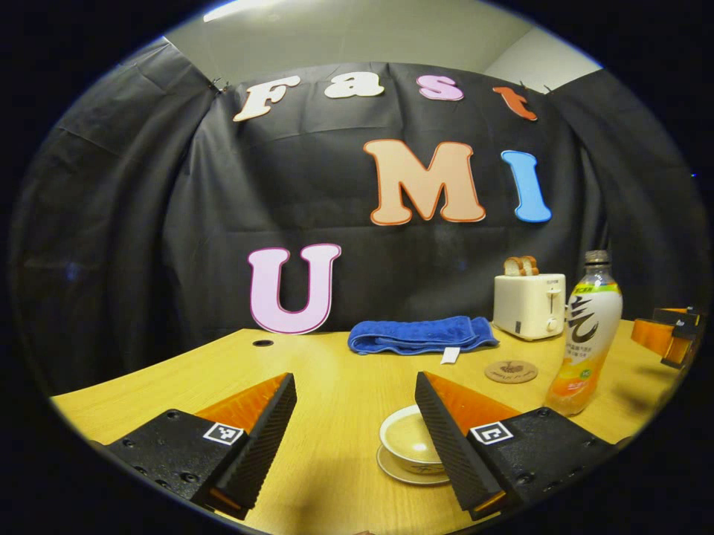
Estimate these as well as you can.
Locate a round coaster with one point.

510,371

Between the spot at pixel 253,151 and the blue towel, which is further from where the shot was taken? Tell me briefly.

The spot at pixel 253,151 is more distant.

What is the distance between the spot at pixel 426,305 and the spot at pixel 335,143, measured point to point? Tell me briefly.

It comes to 63.2 centimeters.

